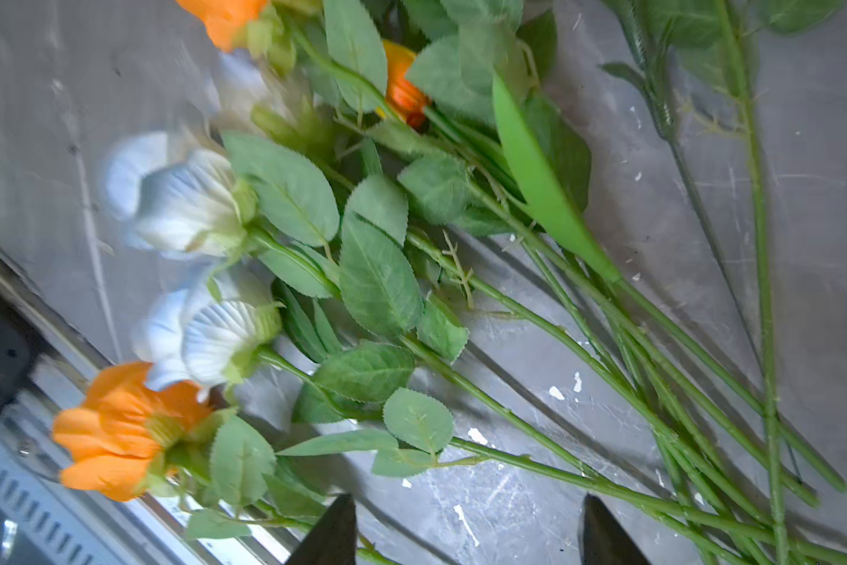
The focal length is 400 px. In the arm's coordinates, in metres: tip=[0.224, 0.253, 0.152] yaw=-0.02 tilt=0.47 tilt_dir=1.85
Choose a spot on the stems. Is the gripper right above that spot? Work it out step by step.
Stems: pixel (673, 423)
Where the gripper would land: (498, 376)
Offset right in the image ≈ 0.098 m
Offset up in the image ≈ -0.021 m
Image right, in the arm's axes = (cos(yaw), sin(yaw)) = (cos(-0.02), sin(-0.02)) = (1.000, -0.020)
Image up, in the arm's axes = (-sin(yaw), cos(yaw)) = (0.020, 1.000)
Move = offset right · image right + offset up · image up = 0.098 · (1.000, -0.020) + (-0.021) · (0.020, 1.000) = (0.098, -0.023) m
Goal = tip + move = (0.224, 0.253) + (0.098, -0.023) = (0.322, 0.230) m
Length of the move = √(0.098² + (-0.023)²) = 0.101 m
Lined up (within 0.02 m)? 0.101 ≥ 0.02, so no
